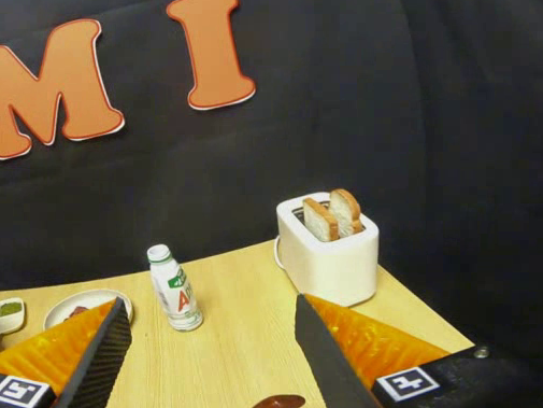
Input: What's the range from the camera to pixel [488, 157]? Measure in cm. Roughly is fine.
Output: 72 centimetres.
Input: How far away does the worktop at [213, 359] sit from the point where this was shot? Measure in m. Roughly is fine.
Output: 0.51 metres.
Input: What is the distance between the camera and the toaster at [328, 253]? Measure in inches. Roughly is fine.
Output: 20 inches.
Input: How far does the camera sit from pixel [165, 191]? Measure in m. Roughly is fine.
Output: 0.81 metres.
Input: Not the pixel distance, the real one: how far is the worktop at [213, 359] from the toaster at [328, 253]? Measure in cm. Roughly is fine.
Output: 27 centimetres.
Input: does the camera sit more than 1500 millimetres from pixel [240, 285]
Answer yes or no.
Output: No.
